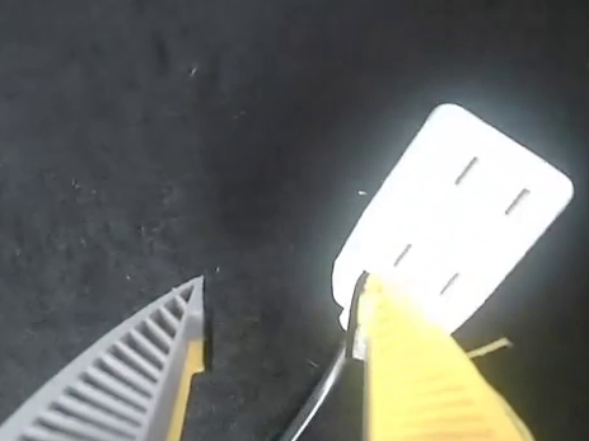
Prompt: Find the distance between the white outlet socket block near [453, 229] and the camera.
1: 5.5 cm 2: 8.4 cm 3: 3.5 cm 4: 12.9 cm
Response: 4

Prompt: Check if the spot at [10, 149] is closer to camera than the spot at [308, 390].
1: Yes 2: No
Response: 1

Prompt: Checking: how far is the spot at [267, 333] from the white outlet socket block near [453, 229]?
1: 18.6 cm 2: 12.2 cm 3: 8.1 cm 4: 5.3 cm
Response: 4

Prompt: Distance of the spot at [414, 24] from the lens?
1: 8.1 cm 2: 33.7 cm 3: 13.0 cm 4: 20.9 cm
Response: 3

Prompt: Please determine whether the spot at [267, 333] is closer to the camera than the spot at [500, 211].
1: Yes 2: No
Response: 2

Prompt: How far back from the lens is the spot at [120, 186]?
1: 102.4 cm 2: 26.5 cm 3: 13.5 cm 4: 52.1 cm
Response: 3

Prompt: What's the camera's distance to the spot at [317, 312]?
1: 54.0 cm 2: 28.1 cm 3: 14.7 cm 4: 103.5 cm
Response: 3

